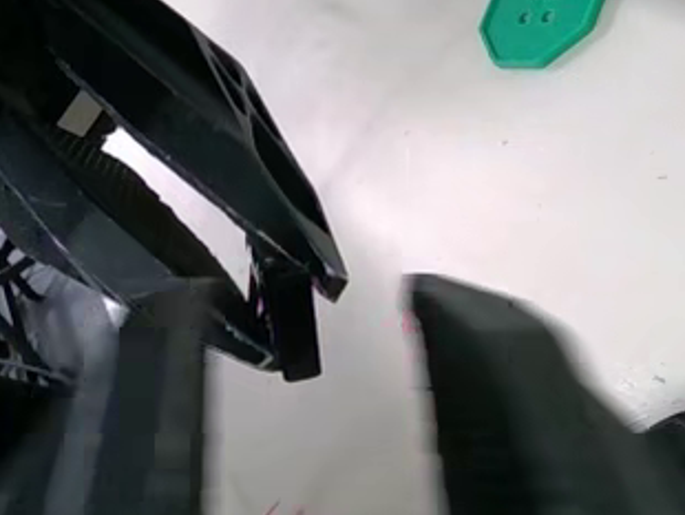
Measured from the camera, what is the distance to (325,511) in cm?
28.4

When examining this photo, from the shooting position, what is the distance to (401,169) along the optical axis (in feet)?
1.04

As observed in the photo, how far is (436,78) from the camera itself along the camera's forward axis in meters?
0.32

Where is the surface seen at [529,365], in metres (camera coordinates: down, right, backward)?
(0.009, 0.016, -0.077)

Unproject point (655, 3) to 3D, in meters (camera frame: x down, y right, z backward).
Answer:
(-0.075, 0.091, -0.267)

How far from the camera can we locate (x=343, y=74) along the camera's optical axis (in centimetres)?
36.5

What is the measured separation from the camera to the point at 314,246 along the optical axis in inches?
4.15

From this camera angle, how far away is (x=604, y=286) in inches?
9.63

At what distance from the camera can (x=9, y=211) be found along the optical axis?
11.7cm

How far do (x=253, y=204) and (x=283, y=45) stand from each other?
1.037 feet

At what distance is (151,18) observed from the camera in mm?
122

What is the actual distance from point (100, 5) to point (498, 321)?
79 millimetres

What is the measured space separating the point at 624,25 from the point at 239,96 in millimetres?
190

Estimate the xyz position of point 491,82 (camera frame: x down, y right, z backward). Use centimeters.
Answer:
(-6.0, 4.9, -30.1)

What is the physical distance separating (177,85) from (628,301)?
161 millimetres

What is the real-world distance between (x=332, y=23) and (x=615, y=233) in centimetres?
18.6

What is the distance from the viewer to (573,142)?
26.9 cm
